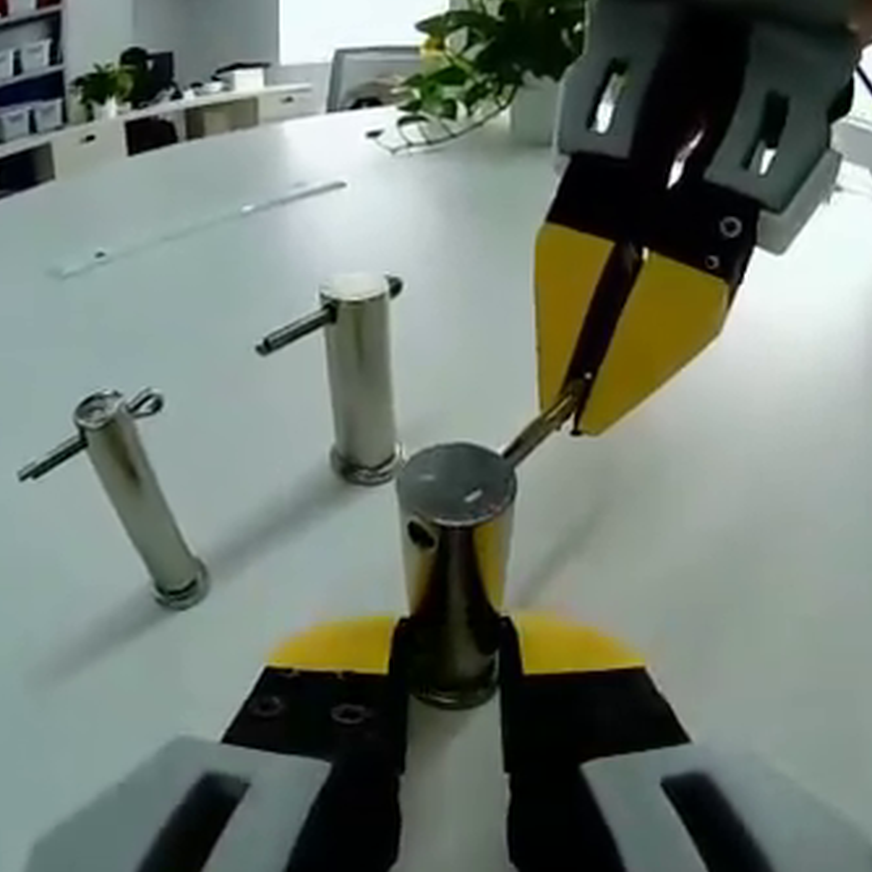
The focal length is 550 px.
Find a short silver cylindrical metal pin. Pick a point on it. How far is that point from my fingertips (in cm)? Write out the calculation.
Where the fingertips would meet: at (457, 634), depth ≈ 11.6 cm
Short silver cylindrical metal pin: at (452, 484), depth ≈ 9.1 cm
Forward = object depth - fingertip depth = 9.1 - 11.6 = -2.5 cm
Right of the fingertips ≈ -0.2 cm
Down from the fingertips ≈ -4.0 cm
Total distance = sqrt(forward^2 + right^2 + down^2) = sqrt((-2.5)^2 + (-0.2)^2 + (-4.0)^2) = 4.7 cm
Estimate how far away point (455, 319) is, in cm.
27.8
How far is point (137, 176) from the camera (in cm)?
65.7
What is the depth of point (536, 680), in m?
0.080
